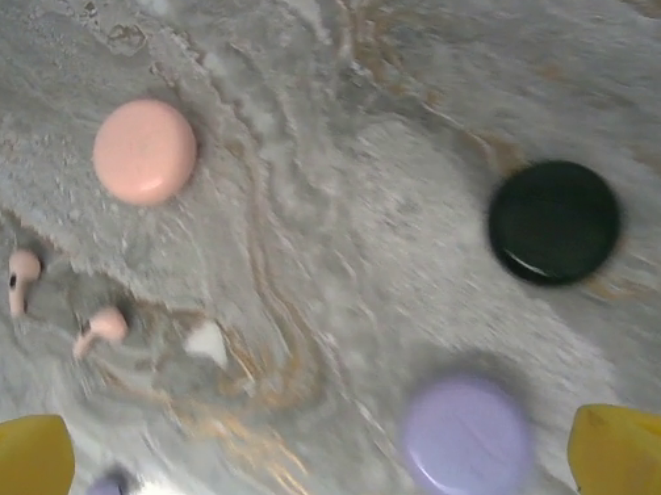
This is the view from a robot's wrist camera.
the glossy black round disc case near column 553, row 222 depth from viewpoint - 7.6 inches
depth reading for the round lilac disc case near column 465, row 439 - 7.6 inches
point column 183, row 398 depth - 9.2 inches
point column 185, row 406-point column 518, row 405 closer to camera - point column 518, row 405
